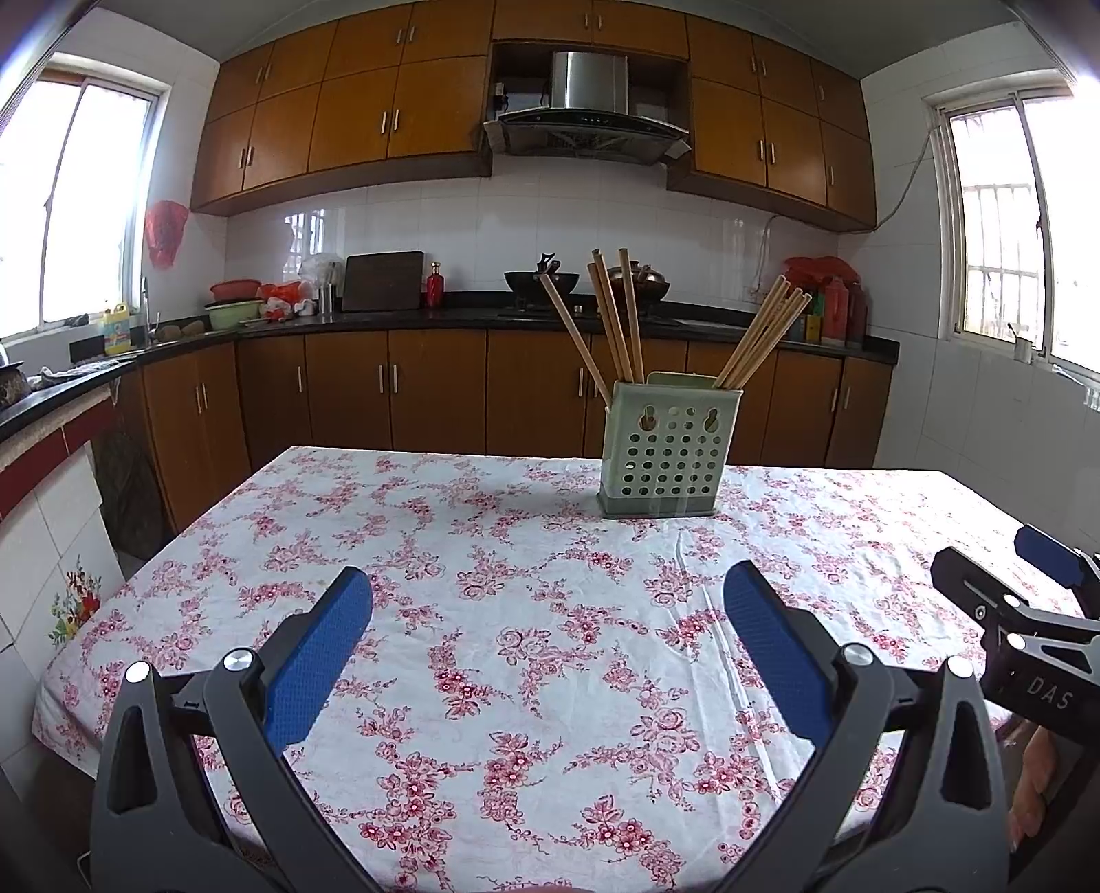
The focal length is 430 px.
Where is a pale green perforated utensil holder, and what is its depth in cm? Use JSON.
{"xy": [670, 426], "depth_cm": 39.6}
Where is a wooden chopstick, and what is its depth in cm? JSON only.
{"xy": [593, 367], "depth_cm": 37.3}
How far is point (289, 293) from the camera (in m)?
1.796
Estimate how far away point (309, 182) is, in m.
1.489
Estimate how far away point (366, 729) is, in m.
0.177
